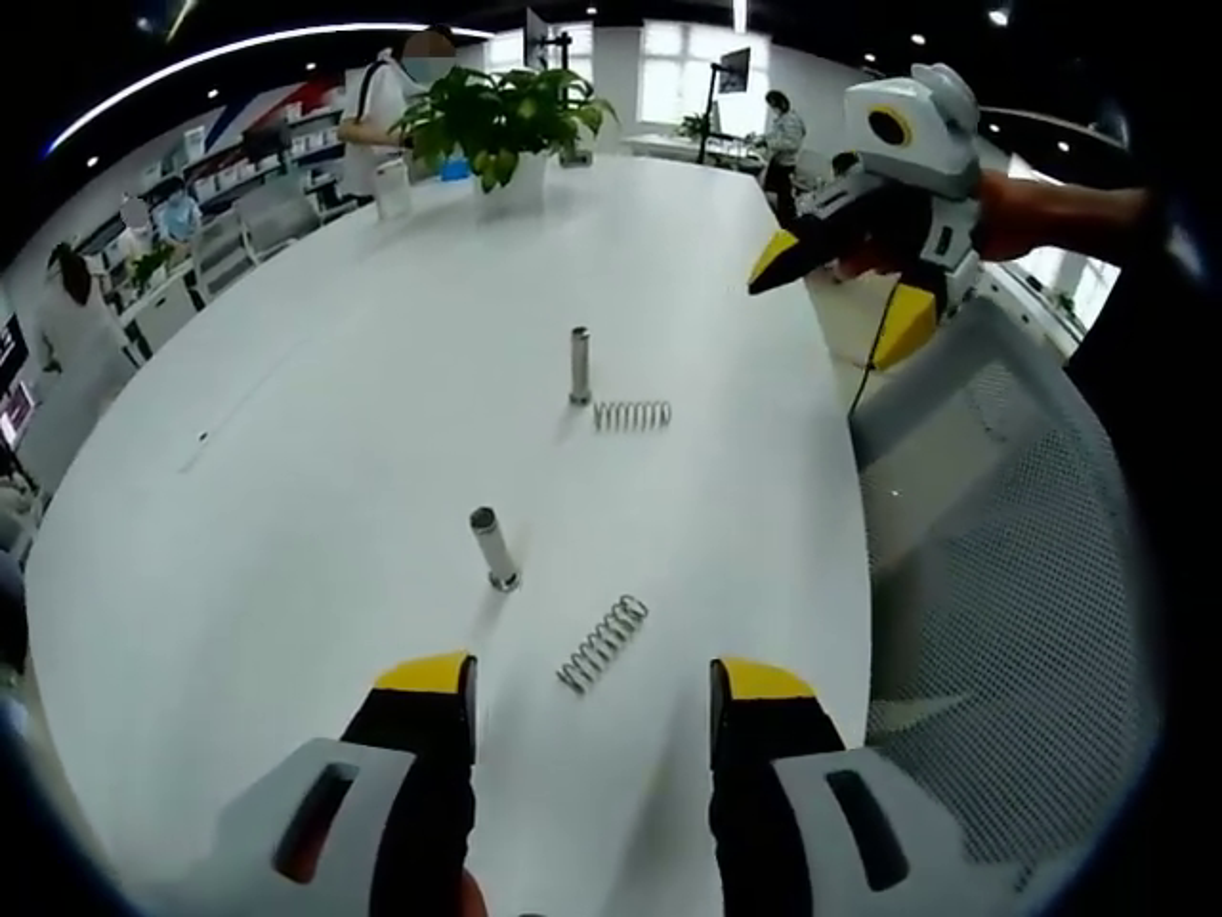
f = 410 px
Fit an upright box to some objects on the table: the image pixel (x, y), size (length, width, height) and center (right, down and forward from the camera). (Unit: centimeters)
silver metal pin: [505, 575]; [1.2, 1.1, 5.9]; [-5.2, 4.4, 17.7] cm

